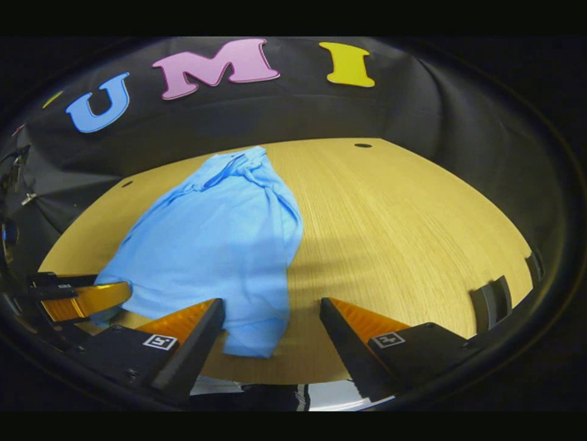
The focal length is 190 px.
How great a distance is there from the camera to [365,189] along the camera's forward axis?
0.997ft

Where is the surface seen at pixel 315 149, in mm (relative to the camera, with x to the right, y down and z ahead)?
(73, -245, 518)

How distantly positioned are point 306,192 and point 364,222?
11.5 cm

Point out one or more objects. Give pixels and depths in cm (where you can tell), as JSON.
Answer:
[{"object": "shirt", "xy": [219, 238]}, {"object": "table", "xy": [396, 233], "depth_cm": 21.5}]

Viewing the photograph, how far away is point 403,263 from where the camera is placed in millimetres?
176

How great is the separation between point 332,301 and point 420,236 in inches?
6.76

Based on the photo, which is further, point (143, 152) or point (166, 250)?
point (143, 152)

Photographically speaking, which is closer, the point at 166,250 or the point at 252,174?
the point at 166,250

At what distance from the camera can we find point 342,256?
193 mm

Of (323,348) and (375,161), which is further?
(375,161)

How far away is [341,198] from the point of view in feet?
0.93

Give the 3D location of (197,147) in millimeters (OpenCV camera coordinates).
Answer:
(-360, -336, 594)

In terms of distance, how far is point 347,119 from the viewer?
22.64 inches

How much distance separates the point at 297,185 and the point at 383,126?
0.59 meters

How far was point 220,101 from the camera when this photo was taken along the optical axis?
0.45 m

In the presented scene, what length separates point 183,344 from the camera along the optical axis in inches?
2.32

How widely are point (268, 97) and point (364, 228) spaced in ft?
1.85

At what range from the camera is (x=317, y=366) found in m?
0.10
